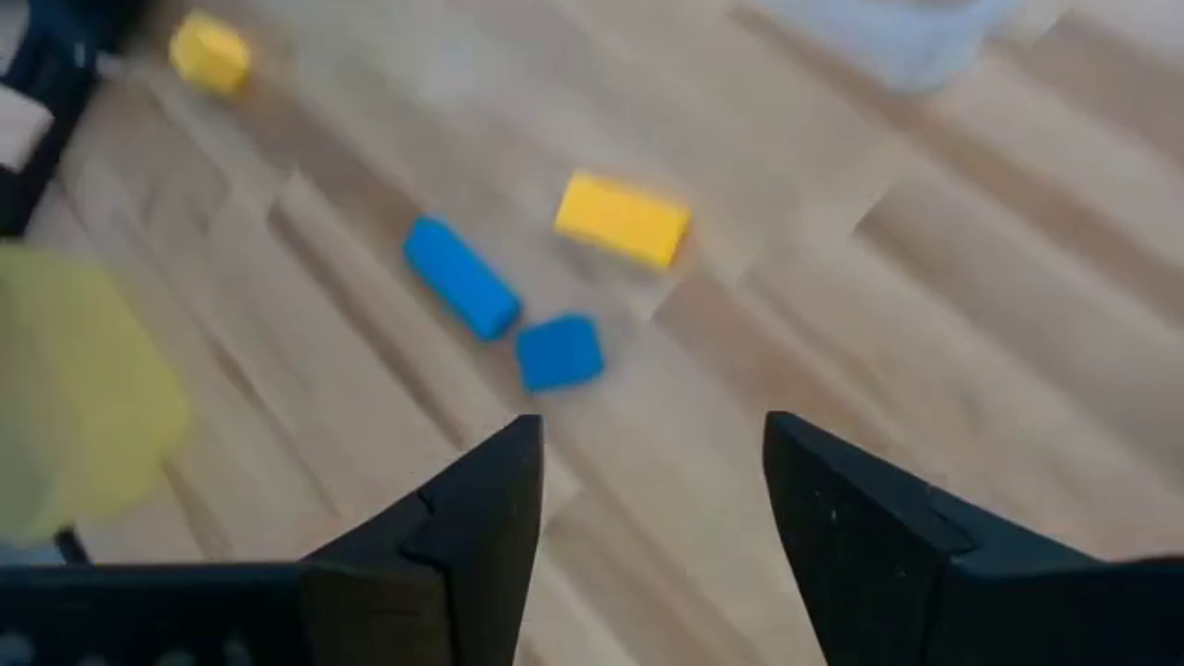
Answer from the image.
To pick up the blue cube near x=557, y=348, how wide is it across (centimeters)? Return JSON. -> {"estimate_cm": 4.1}
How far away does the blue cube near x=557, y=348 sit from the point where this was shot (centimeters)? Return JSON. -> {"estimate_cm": 29.0}
